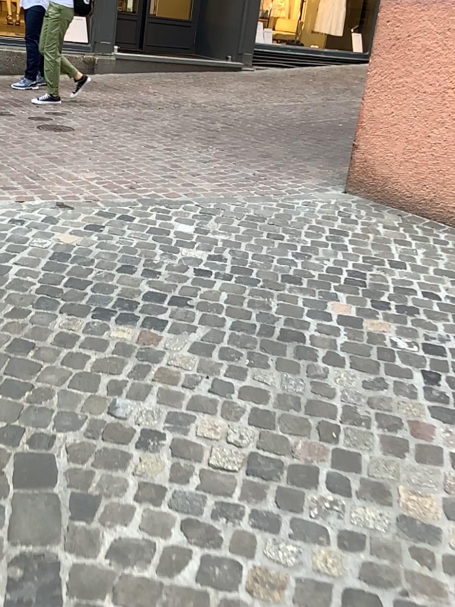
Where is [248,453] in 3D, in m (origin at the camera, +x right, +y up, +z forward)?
(0.06, -0.42, 2.28)

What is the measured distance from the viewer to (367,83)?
14.6ft

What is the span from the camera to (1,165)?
4485 mm

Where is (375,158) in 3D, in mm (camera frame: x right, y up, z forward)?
(842, 829, 4537)

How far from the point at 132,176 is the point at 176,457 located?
103 inches

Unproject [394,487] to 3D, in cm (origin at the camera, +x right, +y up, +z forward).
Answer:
(45, -49, 223)

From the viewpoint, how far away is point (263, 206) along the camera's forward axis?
4.26 meters

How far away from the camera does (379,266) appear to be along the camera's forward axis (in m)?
3.63

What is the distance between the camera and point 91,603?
5.73ft

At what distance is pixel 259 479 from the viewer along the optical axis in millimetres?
2184

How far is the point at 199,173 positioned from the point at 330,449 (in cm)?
271

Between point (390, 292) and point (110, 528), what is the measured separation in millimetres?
1814

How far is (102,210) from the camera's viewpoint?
155 inches

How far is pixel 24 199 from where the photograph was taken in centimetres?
395

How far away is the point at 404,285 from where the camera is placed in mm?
3467
